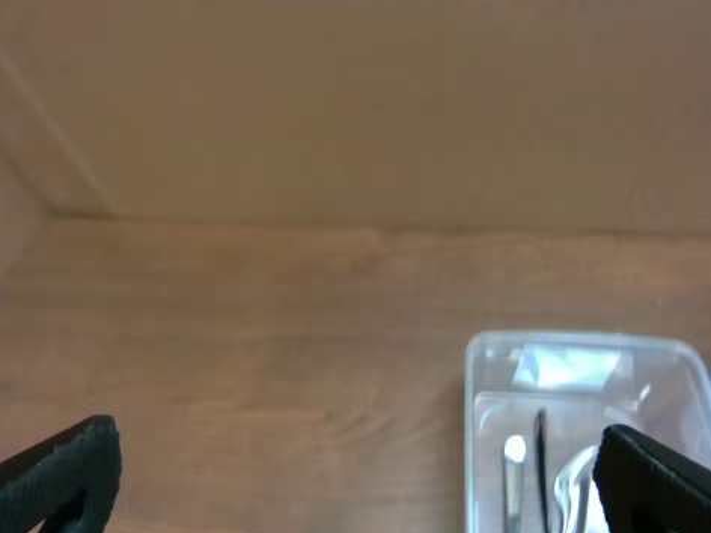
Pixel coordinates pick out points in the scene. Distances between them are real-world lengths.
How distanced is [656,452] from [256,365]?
0.488 m

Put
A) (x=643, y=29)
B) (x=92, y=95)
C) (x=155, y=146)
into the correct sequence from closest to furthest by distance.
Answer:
(x=643, y=29), (x=92, y=95), (x=155, y=146)

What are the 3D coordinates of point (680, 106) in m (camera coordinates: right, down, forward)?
(0.304, -0.150, 0.450)

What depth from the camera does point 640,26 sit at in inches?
15.66

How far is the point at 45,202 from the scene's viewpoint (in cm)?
69.3

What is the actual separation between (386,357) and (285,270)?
0.577 ft

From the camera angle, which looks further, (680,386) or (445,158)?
(445,158)

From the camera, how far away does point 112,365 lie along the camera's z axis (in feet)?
1.819

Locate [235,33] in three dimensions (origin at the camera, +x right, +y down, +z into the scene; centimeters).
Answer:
(-11.0, -21.4, 45.1)

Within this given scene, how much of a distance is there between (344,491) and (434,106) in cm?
37.7

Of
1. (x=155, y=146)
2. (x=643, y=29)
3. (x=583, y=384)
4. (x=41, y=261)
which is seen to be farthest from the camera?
(x=41, y=261)

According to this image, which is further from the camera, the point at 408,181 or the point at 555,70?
the point at 408,181

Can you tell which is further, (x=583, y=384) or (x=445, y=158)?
(x=445, y=158)

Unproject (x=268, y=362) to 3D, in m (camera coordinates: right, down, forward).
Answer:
(-0.094, 0.104, 0.535)

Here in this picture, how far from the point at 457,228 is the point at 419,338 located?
16.7cm

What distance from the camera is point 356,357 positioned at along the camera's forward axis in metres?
0.526

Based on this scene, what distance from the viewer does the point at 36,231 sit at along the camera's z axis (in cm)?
70.7

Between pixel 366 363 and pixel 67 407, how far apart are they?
327 millimetres

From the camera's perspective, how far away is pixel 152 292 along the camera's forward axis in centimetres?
61.2

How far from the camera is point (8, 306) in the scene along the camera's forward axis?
0.624 meters

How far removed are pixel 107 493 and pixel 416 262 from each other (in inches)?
20.56

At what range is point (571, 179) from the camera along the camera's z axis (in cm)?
53.6

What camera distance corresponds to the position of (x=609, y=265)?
1.847ft
